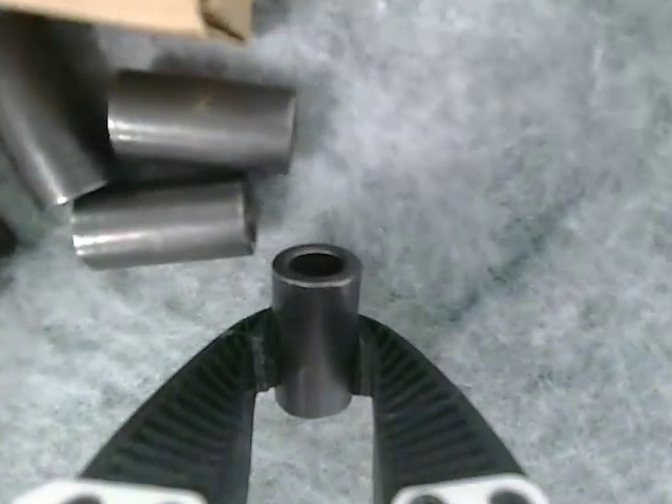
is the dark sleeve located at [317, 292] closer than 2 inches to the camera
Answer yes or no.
No.

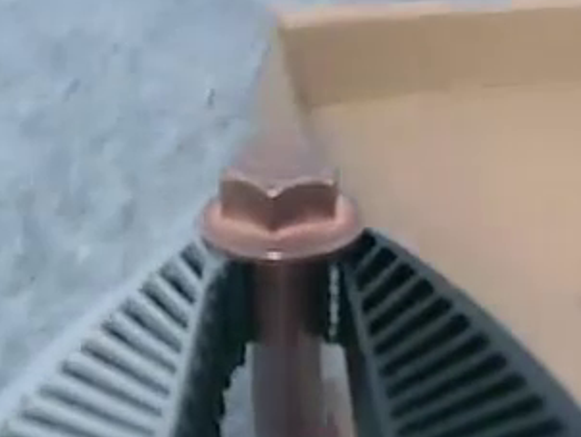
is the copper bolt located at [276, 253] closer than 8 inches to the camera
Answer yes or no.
Yes.

